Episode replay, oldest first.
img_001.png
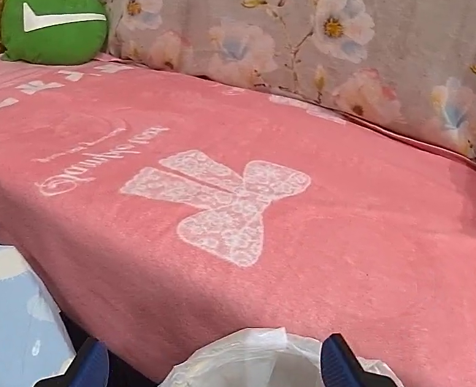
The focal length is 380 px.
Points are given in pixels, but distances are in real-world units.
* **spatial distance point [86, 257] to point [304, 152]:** 43.8 cm.
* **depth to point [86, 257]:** 45.3 cm.
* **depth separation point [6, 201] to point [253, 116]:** 31.2 cm.
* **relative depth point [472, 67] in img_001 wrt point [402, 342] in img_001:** 36.6 cm.
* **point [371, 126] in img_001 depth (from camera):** 91.9 cm.
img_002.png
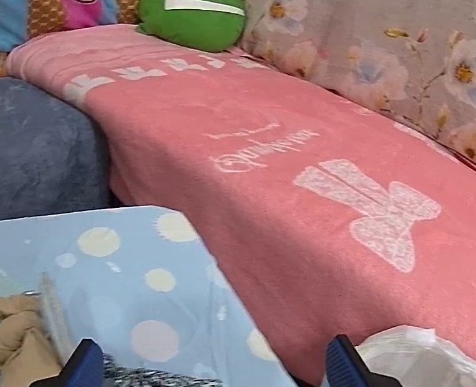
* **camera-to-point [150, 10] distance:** 107.2 cm.
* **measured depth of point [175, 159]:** 57.3 cm.
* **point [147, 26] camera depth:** 109.8 cm.
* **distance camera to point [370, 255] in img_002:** 45.1 cm.
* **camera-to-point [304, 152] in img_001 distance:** 70.4 cm.
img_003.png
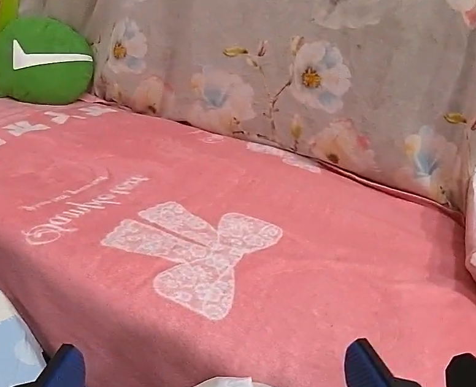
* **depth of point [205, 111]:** 105.0 cm.
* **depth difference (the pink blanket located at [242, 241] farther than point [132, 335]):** 17.4 cm.
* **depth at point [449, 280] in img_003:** 61.3 cm.
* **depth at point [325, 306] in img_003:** 50.5 cm.
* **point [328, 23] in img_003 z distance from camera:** 82.0 cm.
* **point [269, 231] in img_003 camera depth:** 64.2 cm.
